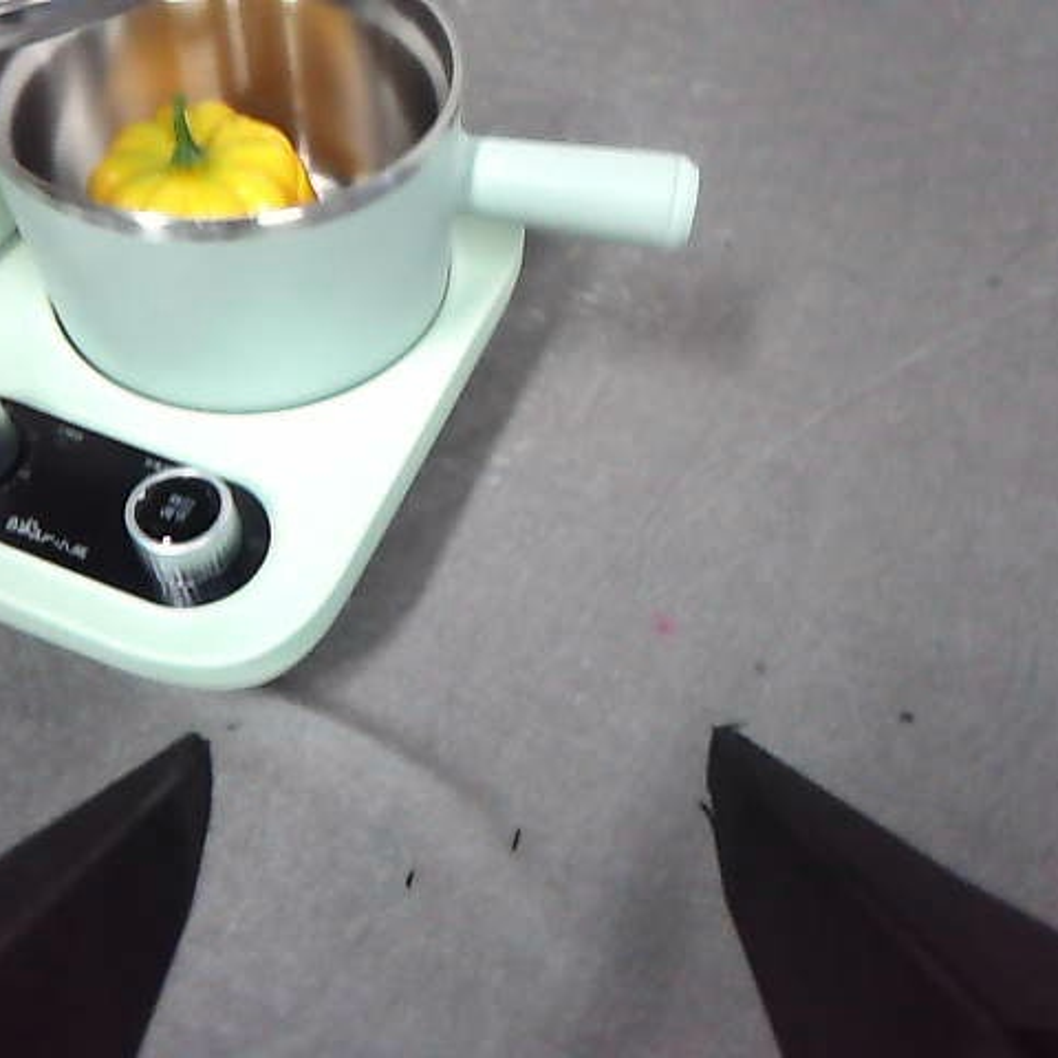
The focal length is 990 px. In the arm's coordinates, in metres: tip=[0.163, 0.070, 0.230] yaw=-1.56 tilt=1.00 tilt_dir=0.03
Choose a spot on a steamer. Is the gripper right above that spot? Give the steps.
Steamer: at (265, 298)
Where the gripper would land: (471, 1053)
Error right in the image ≈ -0.062 m
Error up in the image ≈ 0.190 m
Image right, in the arm's axes = (cos(yaw), sin(yaw)) = (cos(-1.56), sin(-1.56)) = (0.011, -1.000)
Image up, in the arm's axes = (-sin(yaw), cos(yaw)) = (1.000, 0.011)
Move = error right × image right + error up × image up = -0.062 × (0.011, -1.000) + 0.190 × (1.000, 0.011) = (0.189, 0.064) m
New position = tip + move = (0.163, 0.070) + (0.189, 0.064) = (0.352, 0.134) m
Length of the move = √(0.189² + 0.064²) = 0.200 m
Lined up (within 0.02 m)? 0.200 ≥ 0.02, so no
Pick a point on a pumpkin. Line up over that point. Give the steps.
Pumpkin: at (201, 162)
Where the gripper would land: (471, 1053)
Error right in the image ≈ -0.092 m
Error up in the image ≈ 0.257 m
Image right, in the arm's axes = (cos(yaw), sin(yaw)) = (cos(-1.56), sin(-1.56)) = (0.011, -1.000)
Image up, in the arm's axes = (-sin(yaw), cos(yaw)) = (1.000, 0.011)
Move = error right × image right + error up × image up = -0.092 × (0.011, -1.000) + 0.257 × (1.000, 0.011) = (0.256, 0.095) m
New position = tip + move = (0.163, 0.070) + (0.256, 0.095) = (0.419, 0.165) m
Length of the move = √(0.256² + 0.095²) = 0.273 m
Lined up to begin with (within 0.02 m)? 0.273 ≥ 0.02, so no
